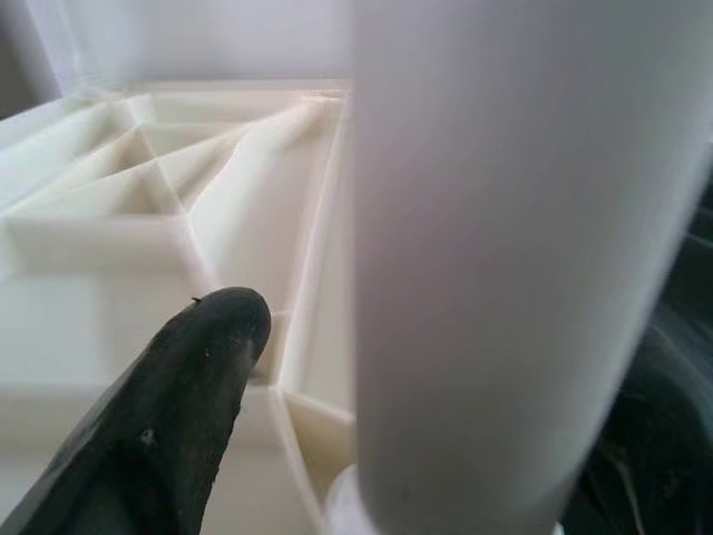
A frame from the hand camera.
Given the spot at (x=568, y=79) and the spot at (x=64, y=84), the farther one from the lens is the spot at (x=64, y=84).
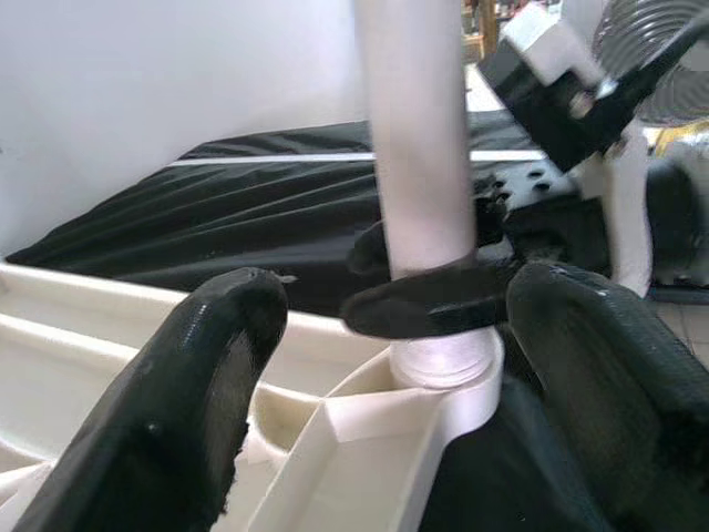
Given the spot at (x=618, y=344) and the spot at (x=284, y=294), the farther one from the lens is the spot at (x=284, y=294).
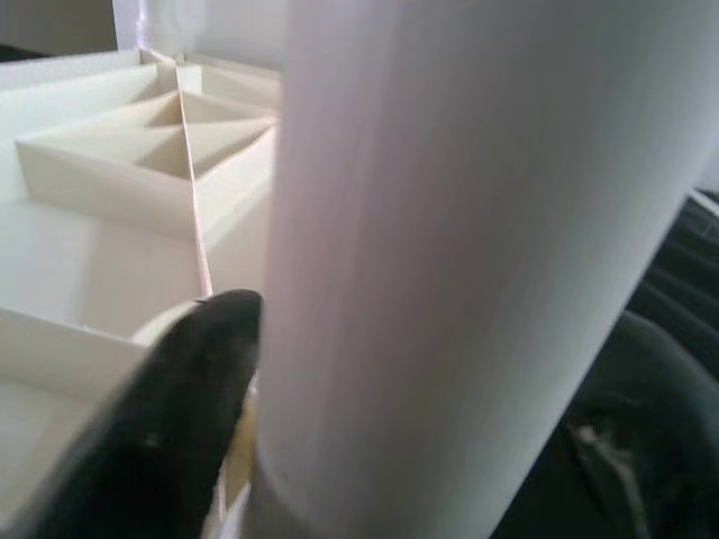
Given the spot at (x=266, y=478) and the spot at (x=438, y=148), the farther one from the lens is the spot at (x=266, y=478).
